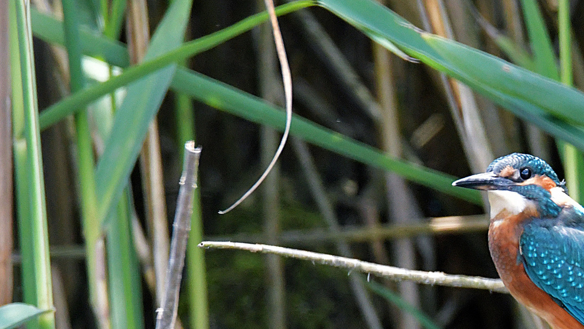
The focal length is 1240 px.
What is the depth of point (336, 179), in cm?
97.2
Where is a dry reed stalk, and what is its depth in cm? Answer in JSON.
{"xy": [280, 315], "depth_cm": 84.9}
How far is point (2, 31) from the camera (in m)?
0.615
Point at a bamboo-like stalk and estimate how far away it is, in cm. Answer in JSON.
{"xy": [36, 272], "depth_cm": 58.3}
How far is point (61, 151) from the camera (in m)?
0.830
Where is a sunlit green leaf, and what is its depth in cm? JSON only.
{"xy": [310, 130], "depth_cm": 65.7}
